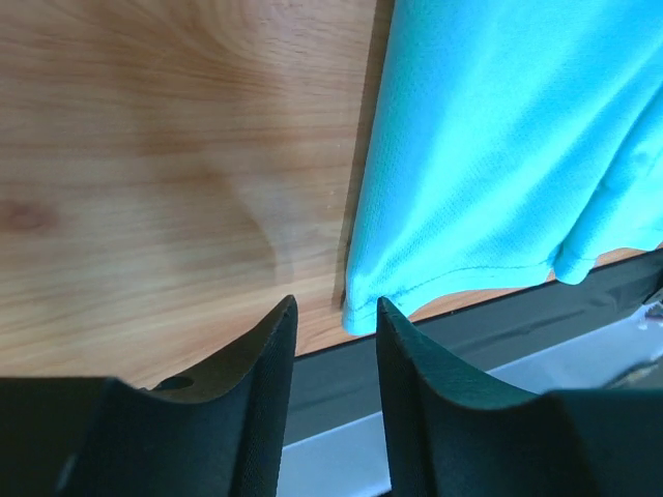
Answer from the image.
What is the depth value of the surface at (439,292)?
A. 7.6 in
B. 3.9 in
A
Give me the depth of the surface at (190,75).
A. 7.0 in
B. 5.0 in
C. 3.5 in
C
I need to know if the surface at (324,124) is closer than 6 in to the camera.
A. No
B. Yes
B
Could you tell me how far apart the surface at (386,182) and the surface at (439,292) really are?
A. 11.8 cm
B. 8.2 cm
B
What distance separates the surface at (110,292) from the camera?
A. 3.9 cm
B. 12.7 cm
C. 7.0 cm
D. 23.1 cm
B
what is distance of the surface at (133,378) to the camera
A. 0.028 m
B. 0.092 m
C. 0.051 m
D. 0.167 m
D
